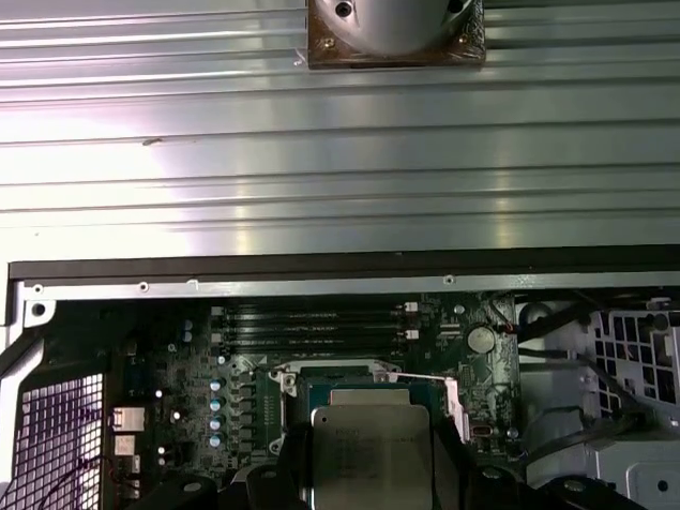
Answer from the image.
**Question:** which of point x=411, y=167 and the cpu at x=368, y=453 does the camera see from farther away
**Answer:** point x=411, y=167

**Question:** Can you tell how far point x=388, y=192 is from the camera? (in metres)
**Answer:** Roughly 0.377 m.

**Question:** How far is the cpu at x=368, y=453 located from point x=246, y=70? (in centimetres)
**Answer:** Close to 35.9 cm.

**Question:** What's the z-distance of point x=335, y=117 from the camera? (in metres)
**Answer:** The depth is 0.386 m.

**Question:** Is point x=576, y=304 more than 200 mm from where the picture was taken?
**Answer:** Yes

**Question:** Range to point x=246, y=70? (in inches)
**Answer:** I'd estimate 15.6 in.

